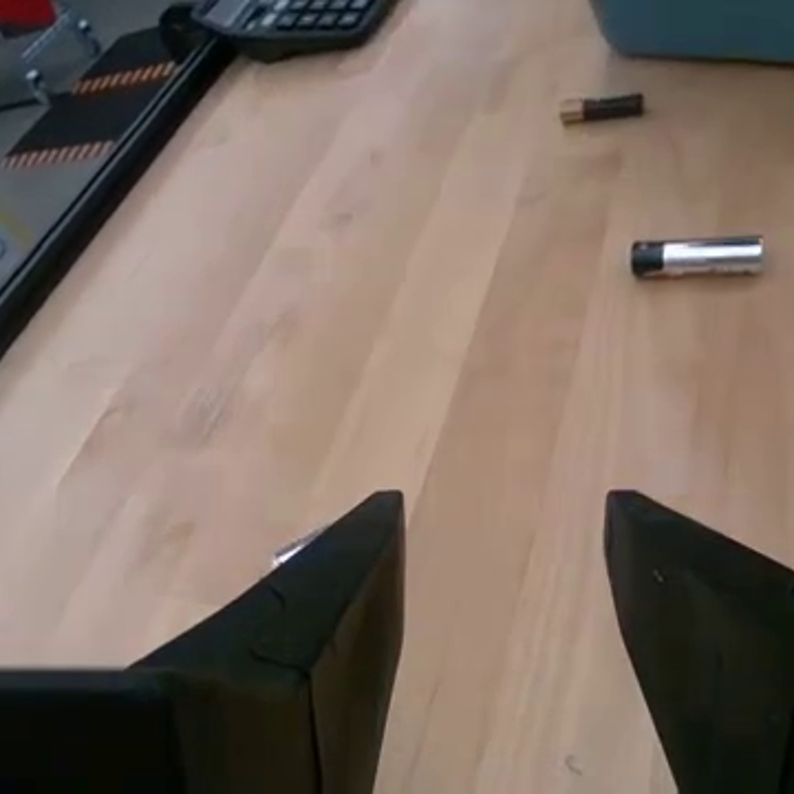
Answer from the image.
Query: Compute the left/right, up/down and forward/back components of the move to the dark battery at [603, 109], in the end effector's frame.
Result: Right 68 mm, up 73 mm and forward 296 mm.
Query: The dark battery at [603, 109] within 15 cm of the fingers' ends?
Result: No.
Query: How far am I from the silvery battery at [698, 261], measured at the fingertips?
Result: 201 mm.
